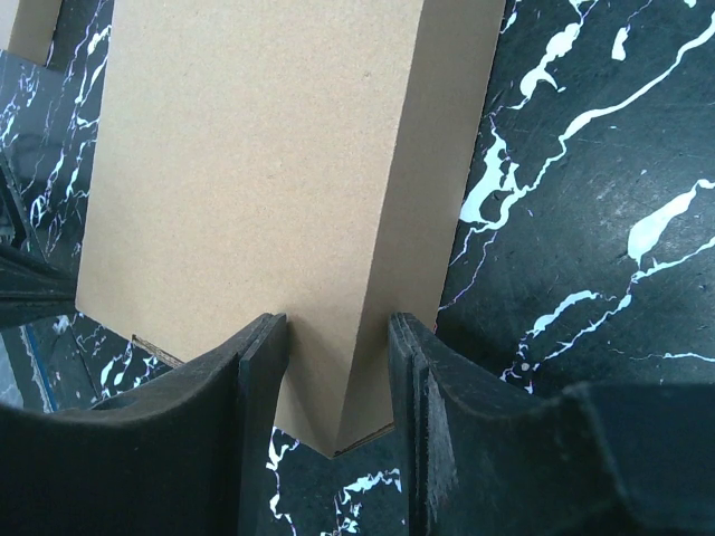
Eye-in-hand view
From where the picture was taken, point 476,294 is about 175 mm away.
Measured from the camera, the closer of point 190,147 and point 289,361 is point 289,361.
Point 426,164 is at a depth of 145 mm.
In this image, the depth of point 370,19 is roughly 132 mm.
